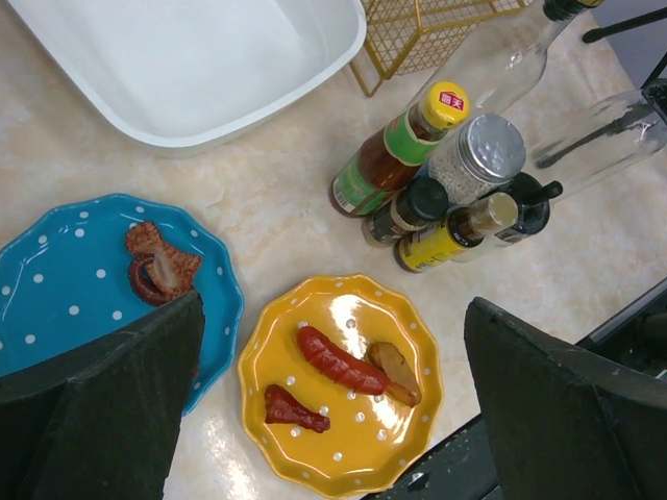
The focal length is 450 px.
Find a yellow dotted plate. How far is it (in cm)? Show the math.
Pixel: (348, 460)
Edge pixels: (242, 393), (440, 377)
Apparent size = √((440 − 242)² + (393 − 377)²) = 199 px
Real size ≈ 18.9 cm
Distance = focal length × real size ÷ apparent size = 450 × 18.9 ÷ 199 = 42.7 cm
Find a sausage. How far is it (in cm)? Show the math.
Pixel: (348, 370)
Edge pixels: (297, 337), (383, 392)
Apparent size = √((383 − 297)² + (392 − 337)²) = 102 px
Real size ≈ 9.2 cm
Distance = focal length × real size ÷ apparent size = 450 × 9.2 ÷ 102 = 40.6 cm
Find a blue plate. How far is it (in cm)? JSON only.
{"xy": [59, 299], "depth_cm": 36.5}
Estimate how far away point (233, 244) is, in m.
0.430
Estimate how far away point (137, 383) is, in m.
0.099
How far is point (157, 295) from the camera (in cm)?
36.7
